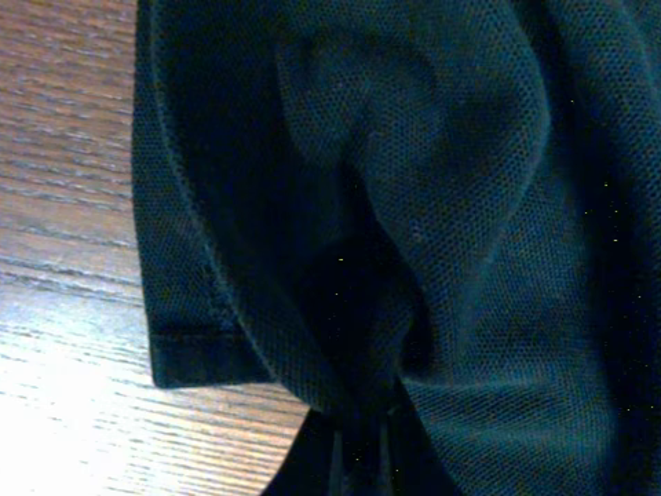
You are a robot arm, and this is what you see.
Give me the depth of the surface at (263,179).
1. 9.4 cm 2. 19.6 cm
1.
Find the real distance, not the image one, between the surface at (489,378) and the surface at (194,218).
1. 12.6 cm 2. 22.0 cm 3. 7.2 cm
3.
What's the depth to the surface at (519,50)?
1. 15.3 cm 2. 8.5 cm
2.
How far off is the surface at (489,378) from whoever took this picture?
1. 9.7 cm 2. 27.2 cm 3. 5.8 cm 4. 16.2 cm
1.
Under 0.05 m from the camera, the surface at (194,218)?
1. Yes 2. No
2.
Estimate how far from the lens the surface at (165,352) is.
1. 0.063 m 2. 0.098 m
2.
